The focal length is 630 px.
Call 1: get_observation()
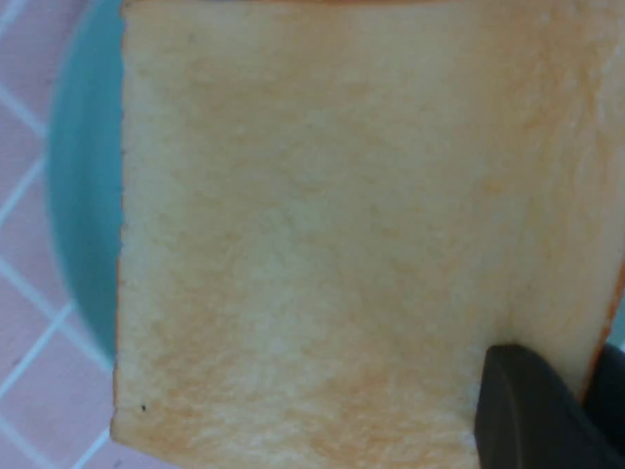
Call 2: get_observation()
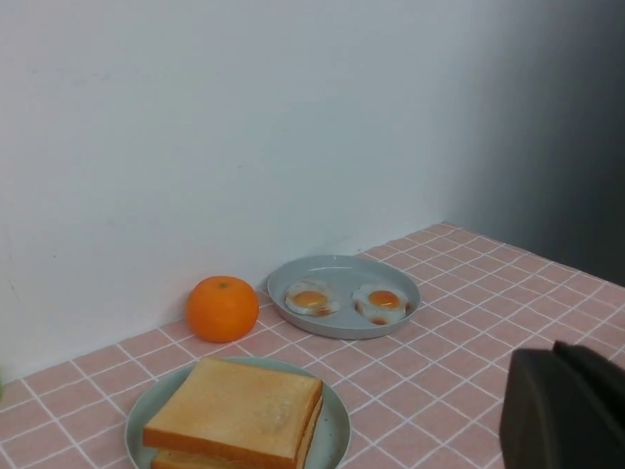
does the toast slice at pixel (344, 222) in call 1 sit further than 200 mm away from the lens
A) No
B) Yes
A) No
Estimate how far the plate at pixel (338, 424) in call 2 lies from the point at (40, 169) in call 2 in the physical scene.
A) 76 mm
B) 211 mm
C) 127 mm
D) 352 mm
D) 352 mm
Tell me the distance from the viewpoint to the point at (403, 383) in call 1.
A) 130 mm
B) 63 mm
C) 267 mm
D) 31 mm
A) 130 mm
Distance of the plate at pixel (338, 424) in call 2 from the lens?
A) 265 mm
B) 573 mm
B) 573 mm
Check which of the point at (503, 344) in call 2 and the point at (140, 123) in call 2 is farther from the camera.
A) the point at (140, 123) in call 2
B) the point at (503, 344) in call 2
B) the point at (503, 344) in call 2
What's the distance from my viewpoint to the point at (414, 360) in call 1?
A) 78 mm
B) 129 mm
B) 129 mm
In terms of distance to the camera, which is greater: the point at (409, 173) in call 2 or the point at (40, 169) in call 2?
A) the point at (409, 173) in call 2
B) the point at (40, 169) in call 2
A) the point at (409, 173) in call 2
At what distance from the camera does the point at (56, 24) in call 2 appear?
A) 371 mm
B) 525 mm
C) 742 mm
B) 525 mm
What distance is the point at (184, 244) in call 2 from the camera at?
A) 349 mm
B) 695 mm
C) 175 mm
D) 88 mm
B) 695 mm
